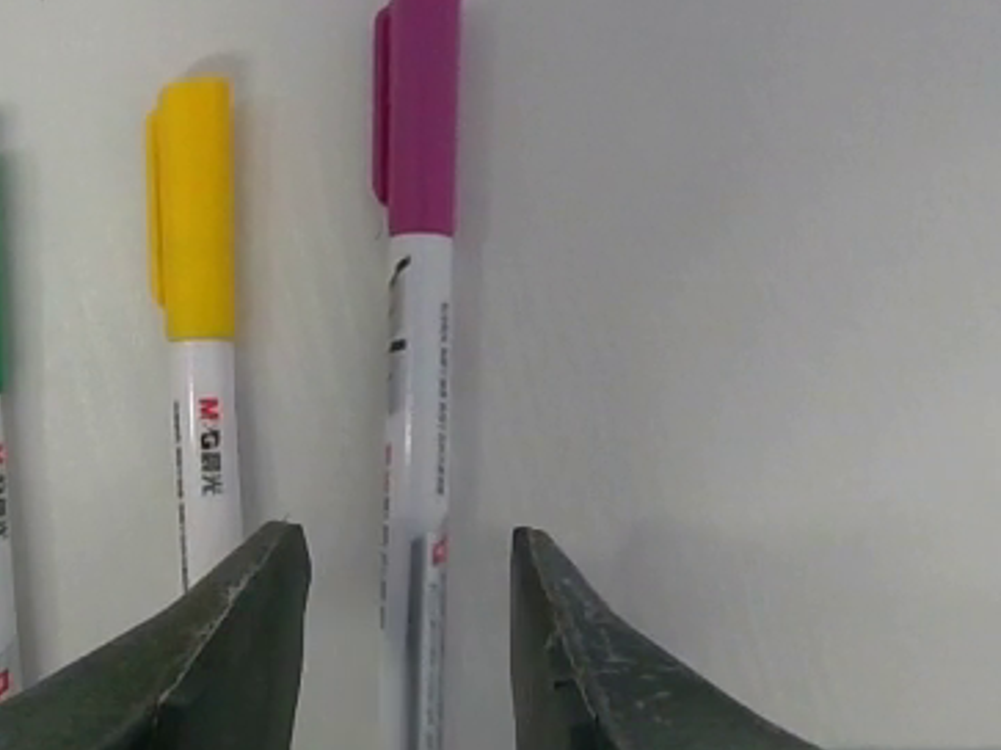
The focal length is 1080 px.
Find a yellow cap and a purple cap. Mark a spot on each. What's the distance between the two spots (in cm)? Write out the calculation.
Yellow cap: at (188, 125), depth ≈ 17.0 cm
Purple cap: at (420, 20), depth ≈ 17.1 cm
Difference across the image ≈ 4.0 cm
Depth difference = 17.1 - 17.0 = 0.1 cm
Total distance = √(difference across the image² + depth difference²) = √(4.0² + 0.1²) = 4.0 cm
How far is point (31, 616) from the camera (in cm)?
17.7
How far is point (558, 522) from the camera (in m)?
0.18
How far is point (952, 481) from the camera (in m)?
0.18
